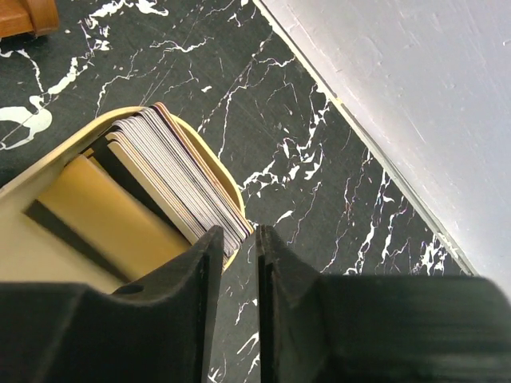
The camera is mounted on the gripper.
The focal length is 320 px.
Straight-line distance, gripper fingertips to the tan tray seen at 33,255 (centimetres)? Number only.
10.6
